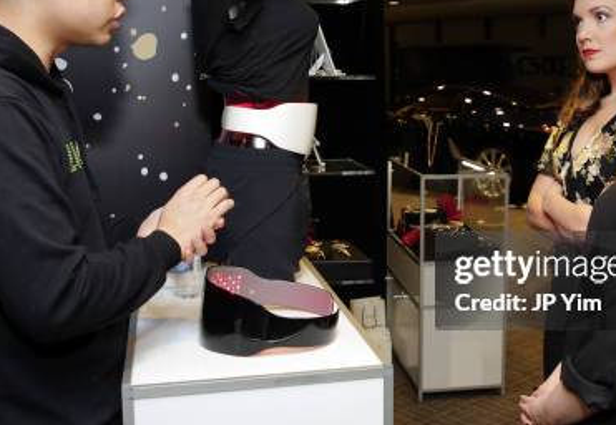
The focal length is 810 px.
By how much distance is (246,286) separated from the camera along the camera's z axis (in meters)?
1.50

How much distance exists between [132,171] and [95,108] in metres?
0.17

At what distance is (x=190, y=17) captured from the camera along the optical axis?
1918 mm

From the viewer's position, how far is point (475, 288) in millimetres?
3436

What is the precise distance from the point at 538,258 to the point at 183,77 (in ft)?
3.71

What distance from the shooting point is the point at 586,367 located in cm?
116

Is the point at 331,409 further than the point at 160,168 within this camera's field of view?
No

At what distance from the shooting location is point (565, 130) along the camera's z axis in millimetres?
1959

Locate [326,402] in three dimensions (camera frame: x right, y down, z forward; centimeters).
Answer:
(3, 29, 126)

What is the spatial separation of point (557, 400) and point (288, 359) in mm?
422

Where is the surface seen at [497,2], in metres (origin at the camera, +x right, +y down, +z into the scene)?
(2.99, -3.32, 12.47)

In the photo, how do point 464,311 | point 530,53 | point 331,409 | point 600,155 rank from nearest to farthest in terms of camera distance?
point 331,409 → point 600,155 → point 464,311 → point 530,53

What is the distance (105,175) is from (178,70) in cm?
30

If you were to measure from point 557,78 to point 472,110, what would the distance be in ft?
22.7

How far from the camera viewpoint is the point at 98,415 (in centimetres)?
118

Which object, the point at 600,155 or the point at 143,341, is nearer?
the point at 143,341

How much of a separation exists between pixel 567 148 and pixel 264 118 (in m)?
0.77

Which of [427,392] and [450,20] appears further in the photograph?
[450,20]

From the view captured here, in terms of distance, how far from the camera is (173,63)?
6.31 feet

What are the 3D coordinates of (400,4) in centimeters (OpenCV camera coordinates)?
(155, -348, 1324)

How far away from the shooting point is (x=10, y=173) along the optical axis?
98 cm

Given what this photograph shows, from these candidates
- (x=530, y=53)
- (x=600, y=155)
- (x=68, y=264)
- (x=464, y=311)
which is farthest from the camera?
(x=530, y=53)

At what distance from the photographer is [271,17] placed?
1575 millimetres
